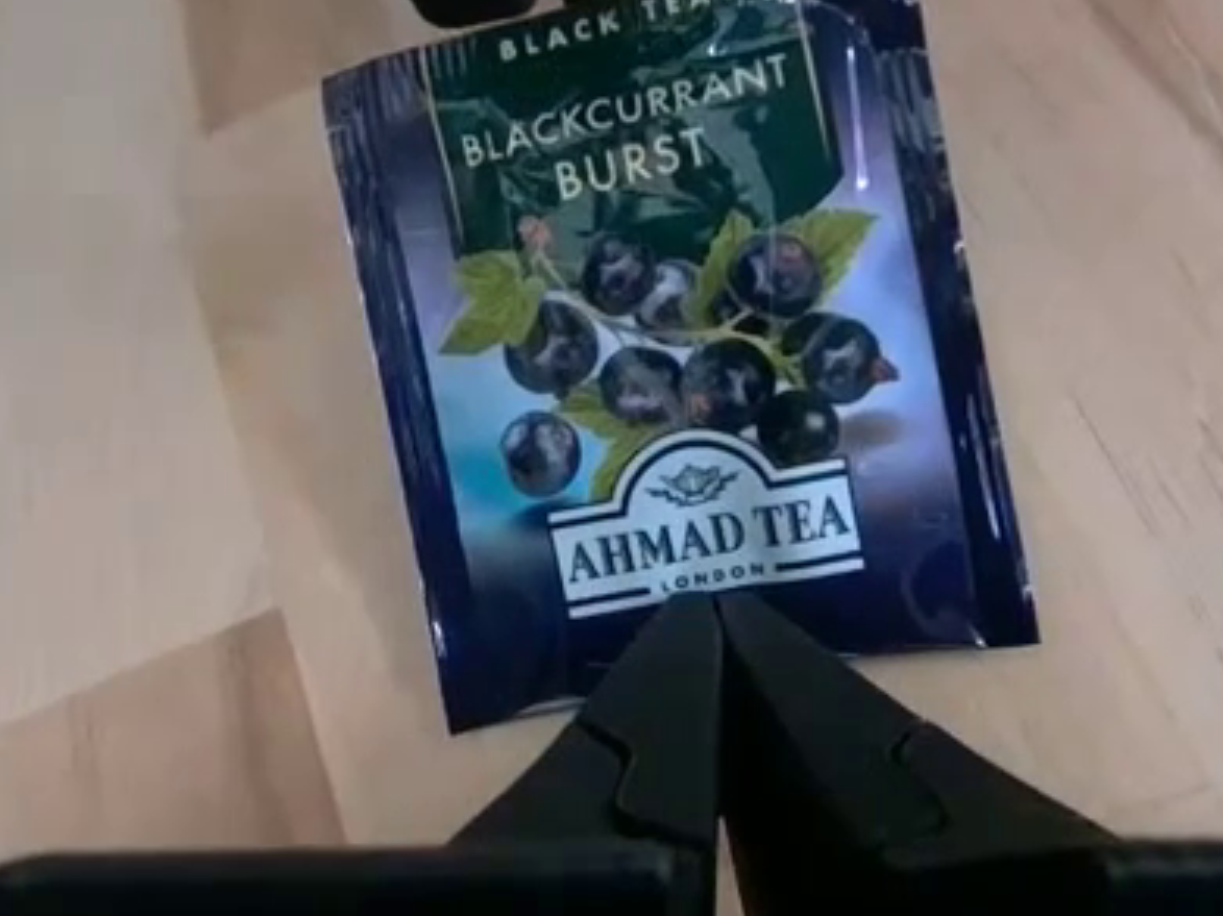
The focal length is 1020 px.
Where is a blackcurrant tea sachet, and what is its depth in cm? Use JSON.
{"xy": [645, 164], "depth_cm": 10.8}
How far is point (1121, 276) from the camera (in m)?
0.112
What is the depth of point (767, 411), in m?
0.105
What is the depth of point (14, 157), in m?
0.143
